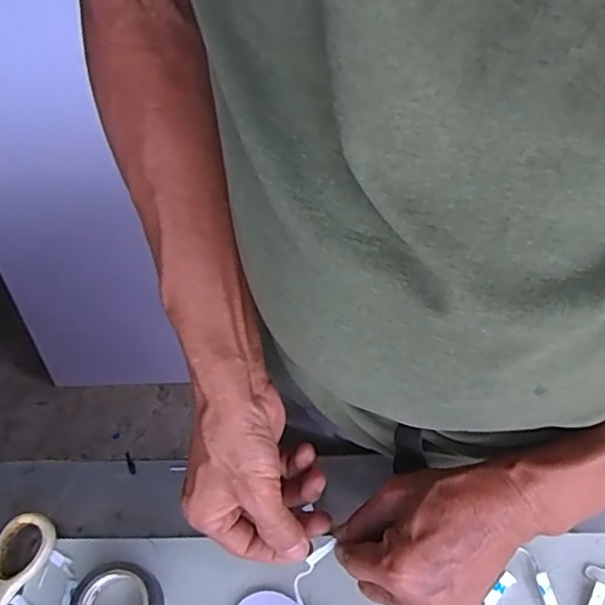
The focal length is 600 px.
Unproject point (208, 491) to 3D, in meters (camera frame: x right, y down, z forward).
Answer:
(-0.057, 0.117, 0.367)

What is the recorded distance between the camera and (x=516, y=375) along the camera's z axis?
10.33 inches

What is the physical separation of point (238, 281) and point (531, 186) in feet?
0.649

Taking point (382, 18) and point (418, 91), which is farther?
point (418, 91)

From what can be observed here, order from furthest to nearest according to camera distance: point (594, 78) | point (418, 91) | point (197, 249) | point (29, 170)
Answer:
point (29, 170) → point (197, 249) → point (418, 91) → point (594, 78)

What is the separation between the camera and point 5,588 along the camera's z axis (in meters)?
0.419

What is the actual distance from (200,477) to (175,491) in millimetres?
110

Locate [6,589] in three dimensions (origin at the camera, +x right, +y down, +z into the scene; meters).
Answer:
(-0.205, 0.200, 0.419)

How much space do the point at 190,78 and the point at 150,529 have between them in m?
0.313

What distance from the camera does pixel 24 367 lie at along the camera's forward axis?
4.515ft

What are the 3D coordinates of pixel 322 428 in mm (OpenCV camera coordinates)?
(16, 101, 469)

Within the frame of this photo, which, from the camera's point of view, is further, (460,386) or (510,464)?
(510,464)

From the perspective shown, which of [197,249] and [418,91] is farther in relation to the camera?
[197,249]

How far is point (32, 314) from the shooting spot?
1.193 metres

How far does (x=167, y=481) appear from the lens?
18.35 inches

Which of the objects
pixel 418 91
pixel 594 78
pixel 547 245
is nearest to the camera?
pixel 594 78

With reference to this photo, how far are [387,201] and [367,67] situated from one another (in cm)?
5.4

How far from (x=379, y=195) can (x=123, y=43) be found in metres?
0.209

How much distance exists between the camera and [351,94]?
0.214m

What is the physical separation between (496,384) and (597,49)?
142 millimetres

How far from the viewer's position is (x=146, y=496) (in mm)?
459

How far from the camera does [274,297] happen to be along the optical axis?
12.20 inches

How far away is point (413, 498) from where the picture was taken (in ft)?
1.107
